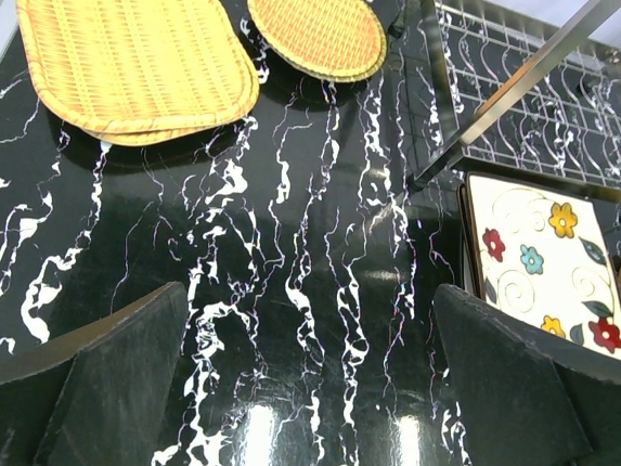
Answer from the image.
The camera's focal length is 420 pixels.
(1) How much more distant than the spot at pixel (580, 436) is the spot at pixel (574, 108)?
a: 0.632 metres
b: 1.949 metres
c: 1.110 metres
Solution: a
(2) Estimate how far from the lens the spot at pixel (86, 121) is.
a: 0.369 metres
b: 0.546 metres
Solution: a
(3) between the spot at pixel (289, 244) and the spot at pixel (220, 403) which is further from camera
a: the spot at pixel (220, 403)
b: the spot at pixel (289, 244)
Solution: b
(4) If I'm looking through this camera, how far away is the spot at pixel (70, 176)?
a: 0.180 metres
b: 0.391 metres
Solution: b
